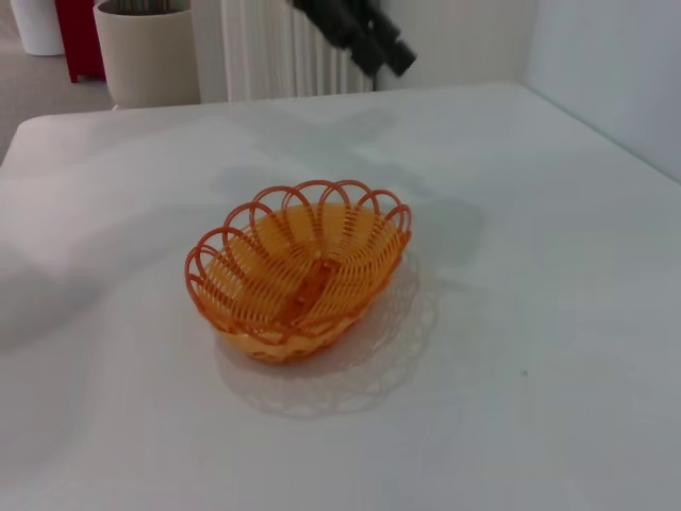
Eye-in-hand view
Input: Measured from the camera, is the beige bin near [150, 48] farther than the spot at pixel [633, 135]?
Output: Yes
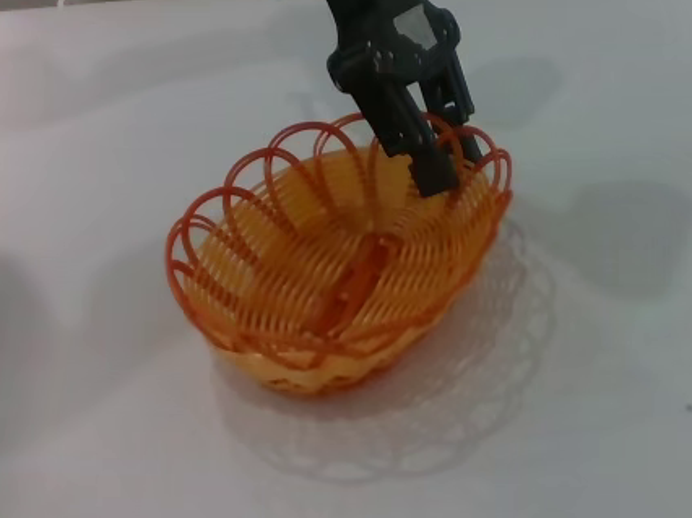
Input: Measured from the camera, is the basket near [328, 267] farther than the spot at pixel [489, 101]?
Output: No
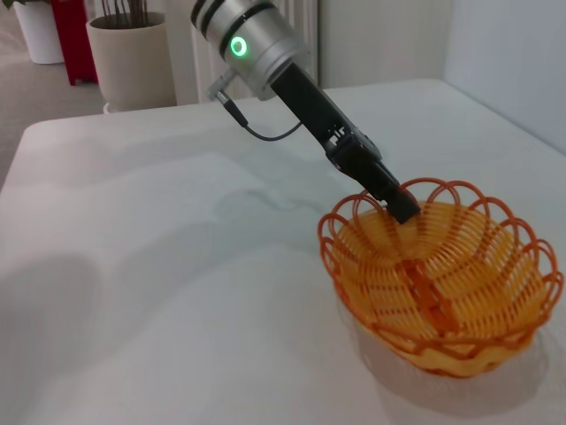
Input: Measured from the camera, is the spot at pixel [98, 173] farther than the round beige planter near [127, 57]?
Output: No
